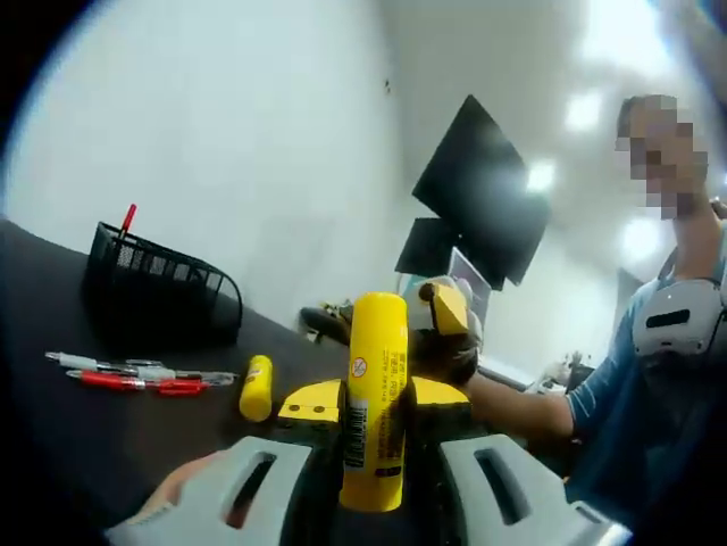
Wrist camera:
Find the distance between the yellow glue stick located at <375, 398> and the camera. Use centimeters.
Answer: The yellow glue stick located at <375, 398> is at a depth of 9.7 centimeters.
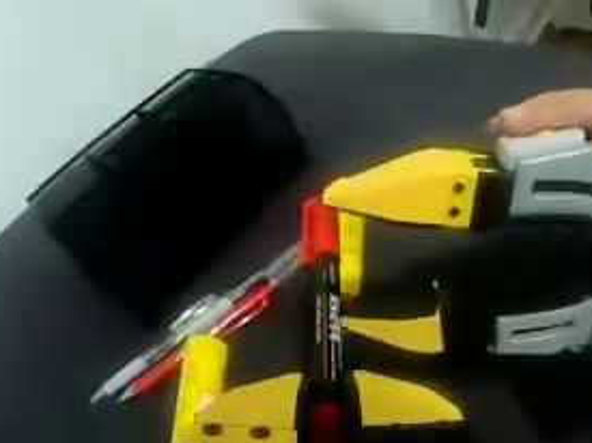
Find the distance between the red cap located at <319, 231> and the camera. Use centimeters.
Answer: The red cap located at <319, 231> is at a depth of 17.7 centimeters.
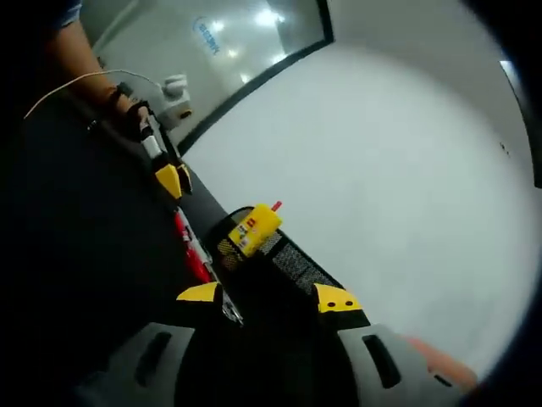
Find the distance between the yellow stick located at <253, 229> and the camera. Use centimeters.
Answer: The yellow stick located at <253, 229> is at a depth of 25.8 centimeters.
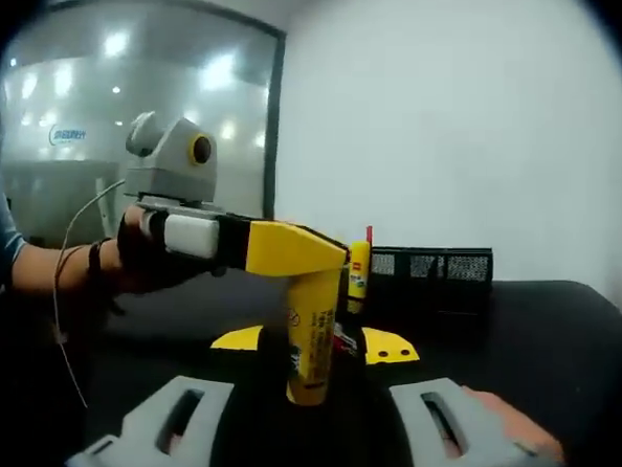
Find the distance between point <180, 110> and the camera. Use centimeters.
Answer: Point <180, 110> is at a depth of 77.4 centimeters.
